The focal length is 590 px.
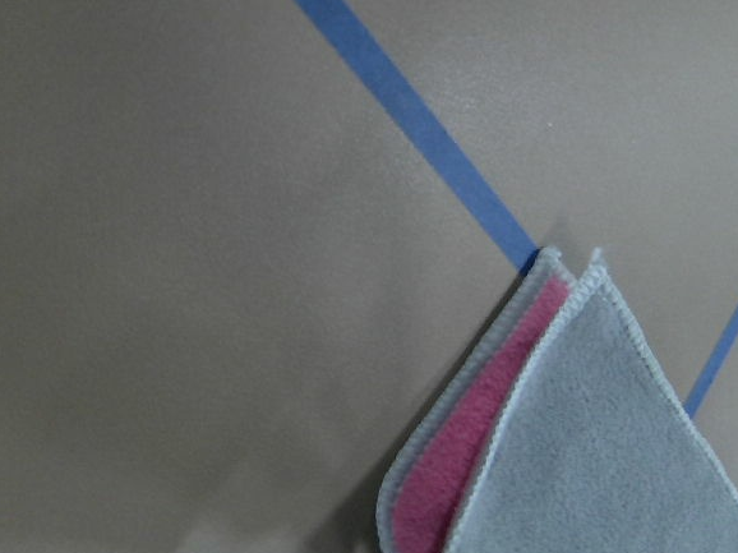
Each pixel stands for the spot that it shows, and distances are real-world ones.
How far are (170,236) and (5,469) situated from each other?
0.191 feet

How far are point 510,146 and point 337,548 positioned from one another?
0.126 m

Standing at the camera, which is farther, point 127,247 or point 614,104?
point 614,104

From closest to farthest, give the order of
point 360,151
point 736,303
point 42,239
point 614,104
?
point 42,239, point 360,151, point 614,104, point 736,303

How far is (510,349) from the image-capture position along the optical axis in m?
0.180

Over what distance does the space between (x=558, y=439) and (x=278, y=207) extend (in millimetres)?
120

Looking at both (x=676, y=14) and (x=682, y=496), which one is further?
(x=682, y=496)

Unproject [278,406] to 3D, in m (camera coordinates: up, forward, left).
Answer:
(-0.033, 0.151, 0.023)

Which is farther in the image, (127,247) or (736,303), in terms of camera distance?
(736,303)

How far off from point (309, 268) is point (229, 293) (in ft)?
0.069

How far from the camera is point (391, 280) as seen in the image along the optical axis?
0.162 m

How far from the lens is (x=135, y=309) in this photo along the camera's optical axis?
131mm

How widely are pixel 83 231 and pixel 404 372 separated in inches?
3.52

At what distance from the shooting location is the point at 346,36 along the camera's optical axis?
0.147 m

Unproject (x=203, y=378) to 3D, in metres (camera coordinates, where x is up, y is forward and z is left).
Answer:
(-0.024, 0.141, 0.039)

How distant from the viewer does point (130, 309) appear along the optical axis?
0.429ft

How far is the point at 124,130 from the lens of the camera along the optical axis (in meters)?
0.126

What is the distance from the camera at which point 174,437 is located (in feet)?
0.456

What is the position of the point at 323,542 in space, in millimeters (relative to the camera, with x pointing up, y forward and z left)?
(-72, 162, 12)

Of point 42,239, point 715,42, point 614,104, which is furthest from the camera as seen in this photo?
point 715,42

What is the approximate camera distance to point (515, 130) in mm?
176

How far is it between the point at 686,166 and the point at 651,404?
0.292 ft

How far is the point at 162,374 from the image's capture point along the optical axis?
0.446 feet
